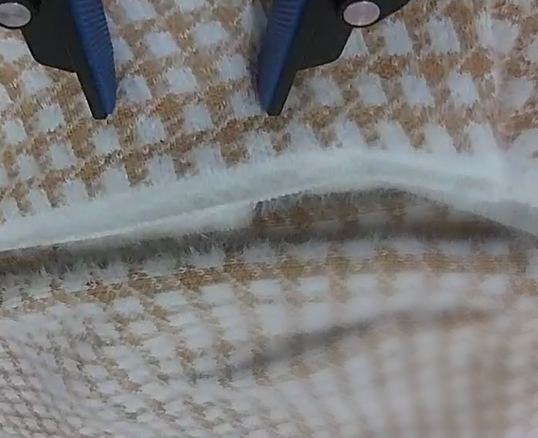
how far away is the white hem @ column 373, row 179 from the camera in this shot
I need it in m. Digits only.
0.128
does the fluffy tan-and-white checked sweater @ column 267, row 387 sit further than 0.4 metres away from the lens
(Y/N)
N
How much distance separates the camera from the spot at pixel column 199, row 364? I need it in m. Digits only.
0.162
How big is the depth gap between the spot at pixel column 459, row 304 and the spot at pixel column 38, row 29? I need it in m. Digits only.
0.060
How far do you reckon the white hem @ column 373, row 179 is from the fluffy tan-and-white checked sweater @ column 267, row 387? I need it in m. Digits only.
0.088
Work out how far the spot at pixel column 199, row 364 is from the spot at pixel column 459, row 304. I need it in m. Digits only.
0.090
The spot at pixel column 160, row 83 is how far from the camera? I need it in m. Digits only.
0.115
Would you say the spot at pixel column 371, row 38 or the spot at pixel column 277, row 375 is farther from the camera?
spot at pixel column 277, row 375
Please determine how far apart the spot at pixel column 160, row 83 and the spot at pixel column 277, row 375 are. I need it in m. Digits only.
0.105
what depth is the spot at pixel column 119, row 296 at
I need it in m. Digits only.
0.134
